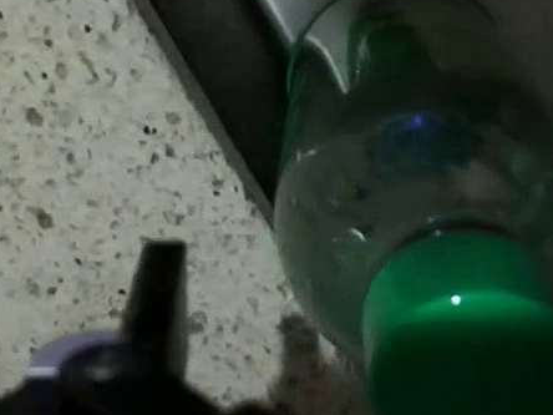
Between pixel (x=231, y=221) and the green lid @ (x=475, y=364), the one lying at greater depth is pixel (x=231, y=221).
Looking at pixel (x=456, y=110) and pixel (x=355, y=11), the camera sits closer to pixel (x=456, y=110).
The distance from the camera to pixel (x=458, y=77) is 23.8 cm.
